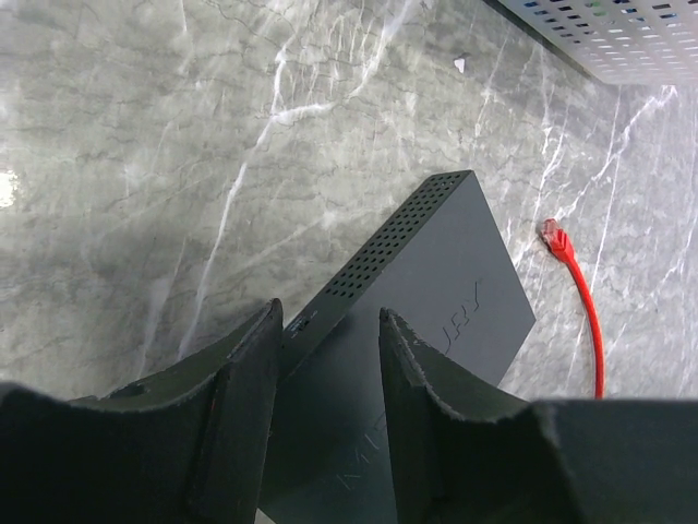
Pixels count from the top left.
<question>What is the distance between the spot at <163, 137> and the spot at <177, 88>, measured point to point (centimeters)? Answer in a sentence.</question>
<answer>The distance from the spot at <163, 137> to the spot at <177, 88> is 1.7 centimeters.</answer>
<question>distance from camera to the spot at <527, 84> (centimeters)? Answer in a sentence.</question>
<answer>The camera is separated from the spot at <527, 84> by 26.8 centimeters.</answer>
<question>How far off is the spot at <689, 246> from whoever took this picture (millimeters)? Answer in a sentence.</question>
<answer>The spot at <689, 246> sits 500 millimeters from the camera.</answer>
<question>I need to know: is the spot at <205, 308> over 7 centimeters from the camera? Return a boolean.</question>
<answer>True</answer>
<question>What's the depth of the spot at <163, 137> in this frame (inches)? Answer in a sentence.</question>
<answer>Along the camera's viewing axis, the spot at <163, 137> is 5.4 inches out.</answer>
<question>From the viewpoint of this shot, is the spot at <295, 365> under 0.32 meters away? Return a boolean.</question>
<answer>True</answer>
